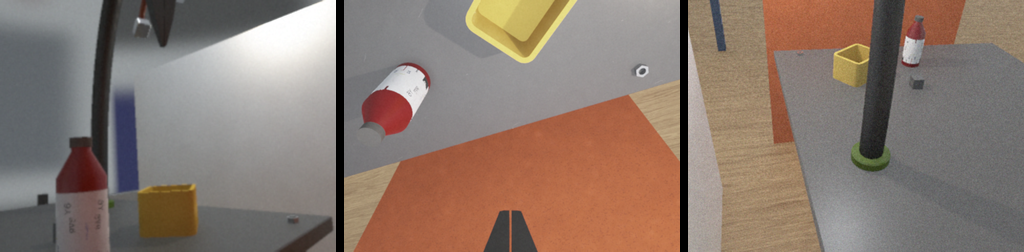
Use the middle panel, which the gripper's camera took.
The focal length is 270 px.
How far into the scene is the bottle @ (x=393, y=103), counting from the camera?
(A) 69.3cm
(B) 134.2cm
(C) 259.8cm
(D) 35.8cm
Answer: D
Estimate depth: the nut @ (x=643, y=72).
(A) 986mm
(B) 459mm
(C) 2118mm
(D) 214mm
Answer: B
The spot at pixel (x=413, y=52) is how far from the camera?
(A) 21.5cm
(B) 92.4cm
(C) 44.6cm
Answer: C
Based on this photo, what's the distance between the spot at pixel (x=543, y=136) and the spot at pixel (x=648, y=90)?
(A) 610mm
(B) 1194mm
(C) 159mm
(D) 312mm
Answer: A
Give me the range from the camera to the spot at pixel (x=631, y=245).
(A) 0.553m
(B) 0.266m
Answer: A
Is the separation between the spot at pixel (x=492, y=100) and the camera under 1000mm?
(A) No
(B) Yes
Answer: B
